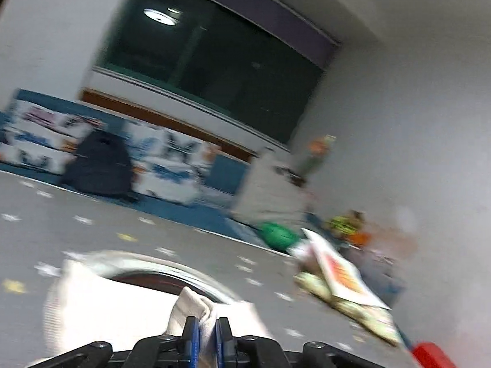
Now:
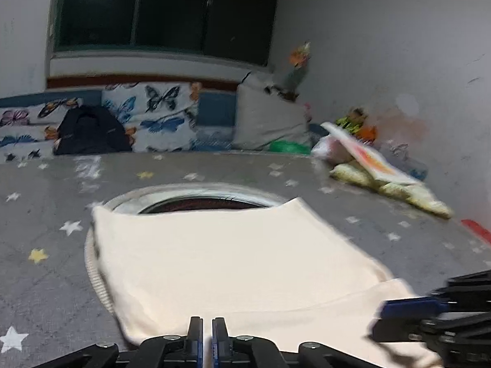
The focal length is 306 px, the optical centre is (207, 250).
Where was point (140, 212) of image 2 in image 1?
[107, 276]
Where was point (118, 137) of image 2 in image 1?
[124, 172]
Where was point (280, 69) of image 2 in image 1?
[298, 153]
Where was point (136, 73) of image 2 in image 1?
[164, 115]
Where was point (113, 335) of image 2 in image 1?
out of view
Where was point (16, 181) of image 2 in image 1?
[19, 201]
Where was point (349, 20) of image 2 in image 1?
[378, 124]
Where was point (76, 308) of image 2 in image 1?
[30, 344]
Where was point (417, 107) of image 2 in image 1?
[414, 224]
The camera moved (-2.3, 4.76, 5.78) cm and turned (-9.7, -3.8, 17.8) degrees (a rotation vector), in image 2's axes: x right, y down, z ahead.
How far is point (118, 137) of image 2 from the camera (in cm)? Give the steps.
In image 1: (124, 172)
Lens distortion: too large to triangulate
Depth ~ 144.2 cm
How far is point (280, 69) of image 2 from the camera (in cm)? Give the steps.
In image 1: (298, 153)
Lens distortion: too large to triangulate
Depth ~ 252.9 cm
